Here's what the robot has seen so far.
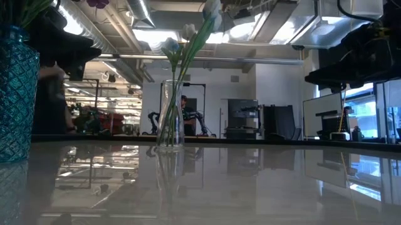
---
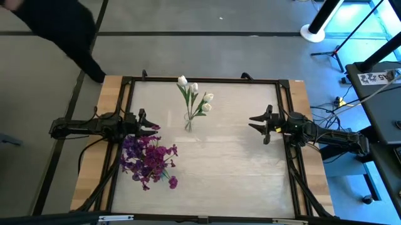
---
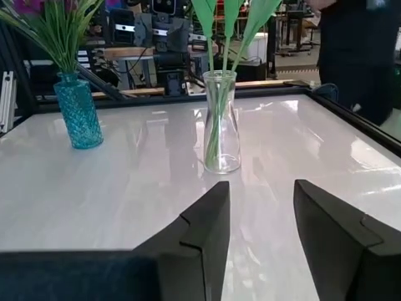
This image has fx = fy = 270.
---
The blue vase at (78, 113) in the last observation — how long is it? 13.3 centimeters
